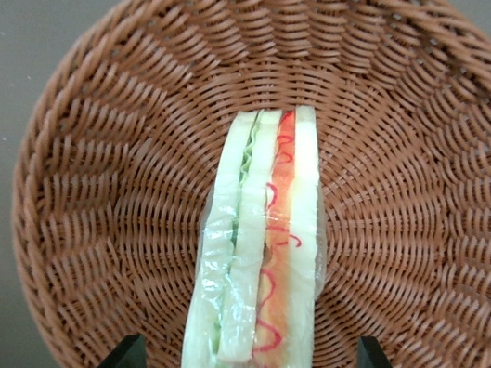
Viewed through the wrist-mounted camera, the sandwich located at (x=259, y=257) is displaced vertically from the gripper's boresight by 4.1 centimetres up.
In the left-right direction, the sandwich located at (x=259, y=257) is displaced from the claw by 0.3 centimetres right.
